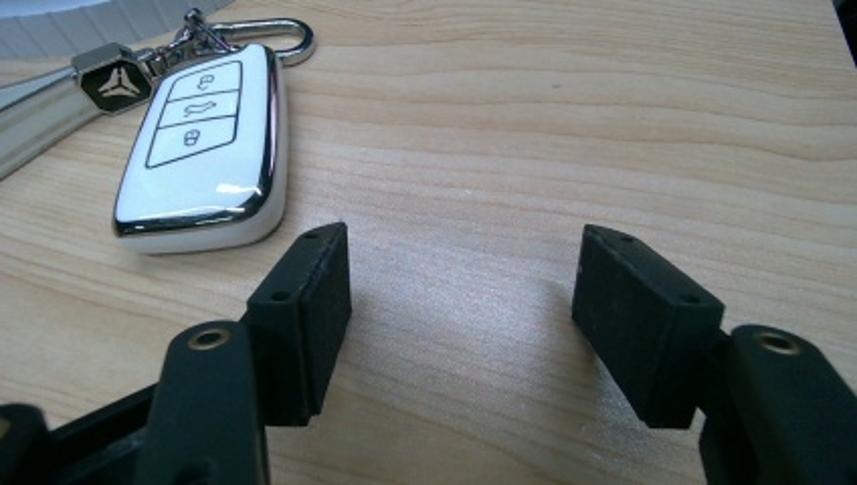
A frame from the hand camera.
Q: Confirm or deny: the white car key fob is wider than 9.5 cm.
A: No
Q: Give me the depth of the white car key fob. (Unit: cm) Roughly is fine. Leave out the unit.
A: 10
